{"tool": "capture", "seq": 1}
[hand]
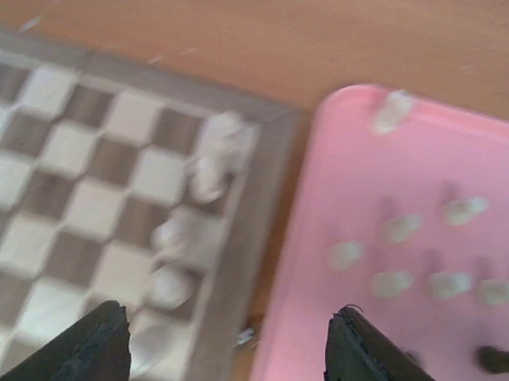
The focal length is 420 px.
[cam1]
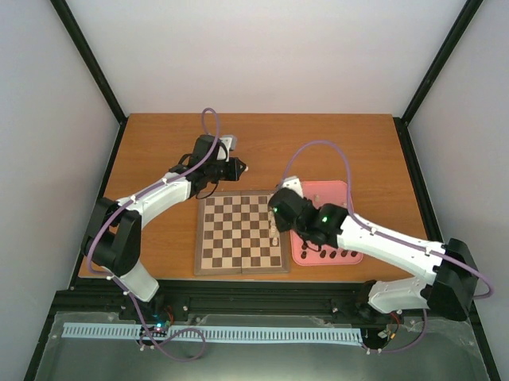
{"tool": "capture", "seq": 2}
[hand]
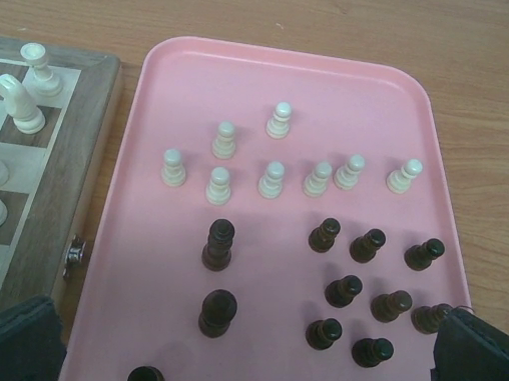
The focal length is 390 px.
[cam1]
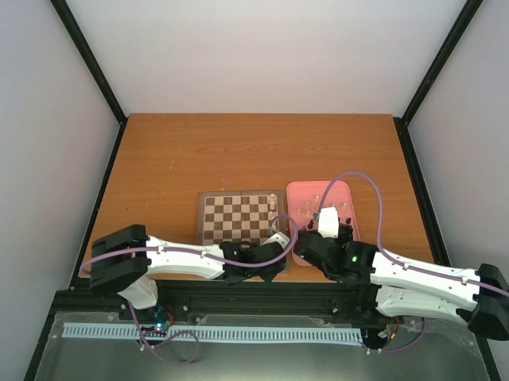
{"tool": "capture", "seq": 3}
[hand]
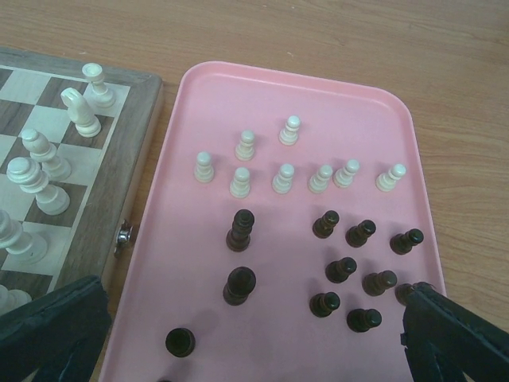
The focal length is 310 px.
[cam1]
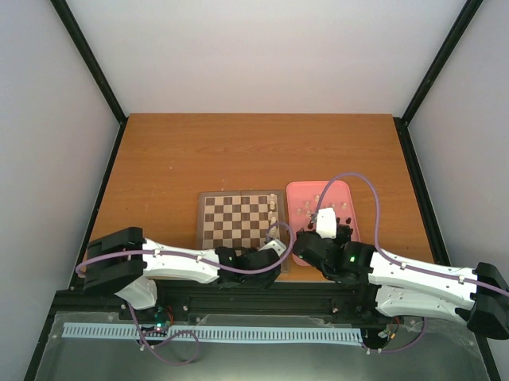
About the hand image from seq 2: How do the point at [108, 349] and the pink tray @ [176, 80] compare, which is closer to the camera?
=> The point at [108, 349] is closer.
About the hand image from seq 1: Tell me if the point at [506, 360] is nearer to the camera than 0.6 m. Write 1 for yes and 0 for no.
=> 1
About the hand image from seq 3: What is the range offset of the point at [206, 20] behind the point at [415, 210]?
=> It's 0.085 m deeper.
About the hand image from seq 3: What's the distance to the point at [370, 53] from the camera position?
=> Roughly 0.357 m from the viewpoint.
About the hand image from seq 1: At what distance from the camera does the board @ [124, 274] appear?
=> Estimated at 0.228 m.
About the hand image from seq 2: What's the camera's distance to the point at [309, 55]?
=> The camera is 0.313 m from the point at [309, 55].
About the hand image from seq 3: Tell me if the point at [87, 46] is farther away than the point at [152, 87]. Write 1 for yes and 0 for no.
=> 1
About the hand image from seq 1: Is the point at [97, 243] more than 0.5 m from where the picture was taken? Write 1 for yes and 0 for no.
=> 0
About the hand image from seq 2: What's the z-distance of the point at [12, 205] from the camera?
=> That's 0.209 m.
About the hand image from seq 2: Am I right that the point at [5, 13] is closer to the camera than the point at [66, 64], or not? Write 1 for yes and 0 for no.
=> 0
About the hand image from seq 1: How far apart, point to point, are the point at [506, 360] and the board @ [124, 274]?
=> It's about 0.220 m.
